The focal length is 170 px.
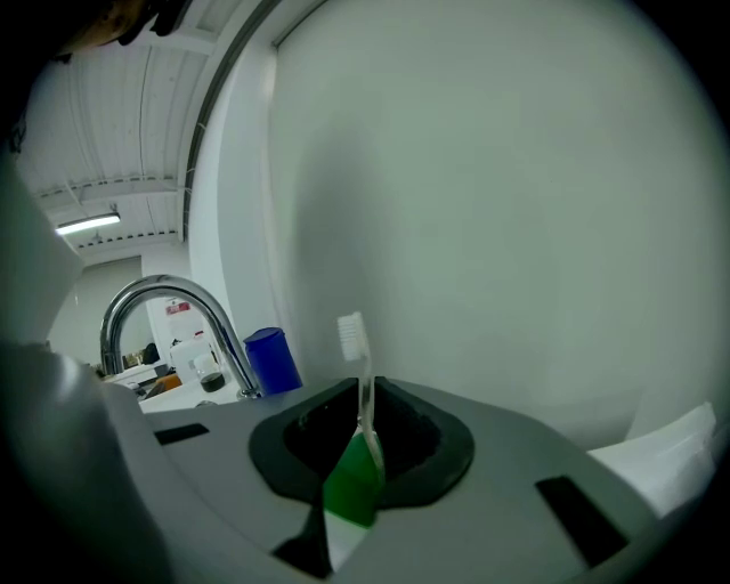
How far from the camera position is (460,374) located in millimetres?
238

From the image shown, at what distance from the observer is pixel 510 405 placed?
19.2 cm

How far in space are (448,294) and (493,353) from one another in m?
0.11

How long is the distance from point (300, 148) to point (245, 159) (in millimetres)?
216

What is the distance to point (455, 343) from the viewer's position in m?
0.24

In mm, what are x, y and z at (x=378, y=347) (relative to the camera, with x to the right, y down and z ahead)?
(24, 108, 321)

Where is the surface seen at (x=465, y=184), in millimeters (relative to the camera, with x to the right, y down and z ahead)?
(136, -145, 192)

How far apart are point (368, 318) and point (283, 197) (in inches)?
16.19

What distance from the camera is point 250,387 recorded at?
0.17m

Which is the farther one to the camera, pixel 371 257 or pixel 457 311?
pixel 371 257

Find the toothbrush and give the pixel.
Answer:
(363, 415)

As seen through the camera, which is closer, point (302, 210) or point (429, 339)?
point (429, 339)

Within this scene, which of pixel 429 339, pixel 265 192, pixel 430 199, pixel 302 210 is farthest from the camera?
pixel 265 192

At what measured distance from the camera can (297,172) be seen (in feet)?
1.25

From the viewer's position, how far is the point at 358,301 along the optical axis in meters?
0.33

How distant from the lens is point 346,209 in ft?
1.02

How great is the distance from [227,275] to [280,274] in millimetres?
147

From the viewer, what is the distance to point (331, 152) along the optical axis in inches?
12.11
